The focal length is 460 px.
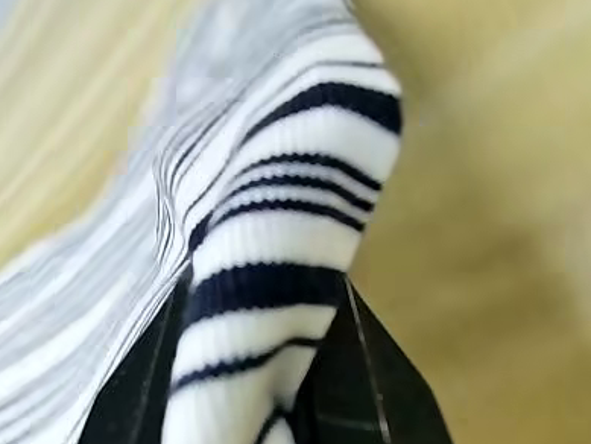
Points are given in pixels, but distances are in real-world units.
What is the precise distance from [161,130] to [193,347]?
0.472ft

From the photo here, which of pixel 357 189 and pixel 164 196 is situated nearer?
pixel 357 189

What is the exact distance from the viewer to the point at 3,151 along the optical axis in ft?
1.35

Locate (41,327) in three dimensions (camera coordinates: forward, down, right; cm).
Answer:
(21.0, 4.9, -11.9)

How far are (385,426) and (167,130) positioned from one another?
0.15m

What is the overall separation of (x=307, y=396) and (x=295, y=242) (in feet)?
0.07

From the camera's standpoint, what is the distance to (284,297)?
0.202ft

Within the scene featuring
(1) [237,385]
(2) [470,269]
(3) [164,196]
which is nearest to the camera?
(1) [237,385]

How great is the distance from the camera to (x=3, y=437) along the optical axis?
190 millimetres

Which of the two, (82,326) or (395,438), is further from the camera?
(82,326)

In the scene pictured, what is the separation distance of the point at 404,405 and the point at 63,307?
0.19m

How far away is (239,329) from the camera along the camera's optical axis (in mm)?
60

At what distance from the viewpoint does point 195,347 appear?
60 mm

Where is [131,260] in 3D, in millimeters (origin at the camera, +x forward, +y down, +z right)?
(177, 15, -64)

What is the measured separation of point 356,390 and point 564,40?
8.8 cm

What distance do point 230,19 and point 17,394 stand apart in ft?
0.60

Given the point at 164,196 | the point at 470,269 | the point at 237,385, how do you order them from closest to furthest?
the point at 237,385, the point at 470,269, the point at 164,196

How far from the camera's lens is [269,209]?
0.07 meters

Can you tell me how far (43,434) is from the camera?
170 millimetres

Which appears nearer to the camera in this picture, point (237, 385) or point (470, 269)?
point (237, 385)

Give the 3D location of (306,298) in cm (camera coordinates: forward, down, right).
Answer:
(6.4, 1.1, 0.1)

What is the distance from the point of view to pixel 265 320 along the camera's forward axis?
6.1 centimetres

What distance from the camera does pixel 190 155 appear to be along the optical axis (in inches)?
6.32
